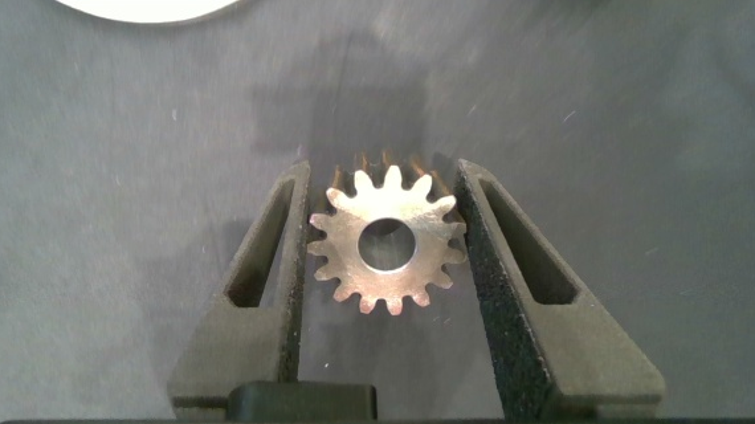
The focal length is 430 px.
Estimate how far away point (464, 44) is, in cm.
14.5
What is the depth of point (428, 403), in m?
0.177
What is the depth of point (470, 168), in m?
0.110
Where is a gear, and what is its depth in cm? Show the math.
Position in the image: (396, 207)
Edge pixels: (321, 239), (449, 239)
Size in the image = 449 − 321 = 128 px
True size ≈ 3.2 cm
Distance = focal length × true size ÷ size in the image = 430 × 3.2 ÷ 128 = 10.8 cm
